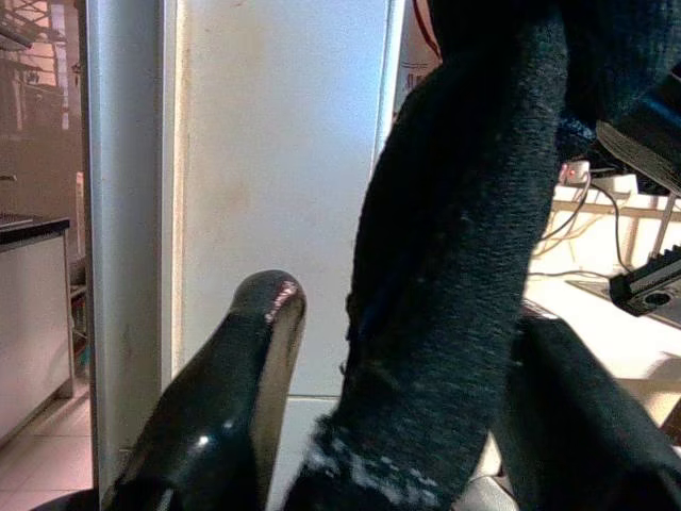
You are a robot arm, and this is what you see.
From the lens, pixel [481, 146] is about 0.061 m away.
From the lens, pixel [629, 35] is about 0.067 m away.
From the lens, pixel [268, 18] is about 0.279 m away.
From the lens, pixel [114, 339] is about 0.298 m away.
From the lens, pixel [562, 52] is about 0.066 m away.
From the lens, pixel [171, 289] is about 0.304 m away.
